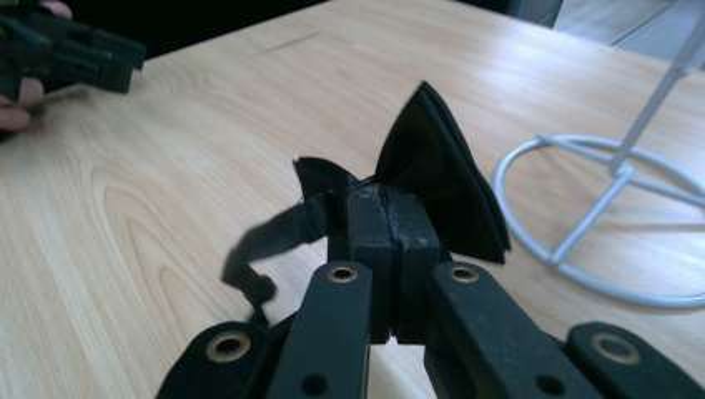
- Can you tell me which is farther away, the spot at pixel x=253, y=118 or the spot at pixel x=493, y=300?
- the spot at pixel x=253, y=118
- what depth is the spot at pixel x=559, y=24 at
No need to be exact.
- about 2086 millimetres
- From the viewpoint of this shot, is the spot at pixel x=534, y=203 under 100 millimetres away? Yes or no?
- no
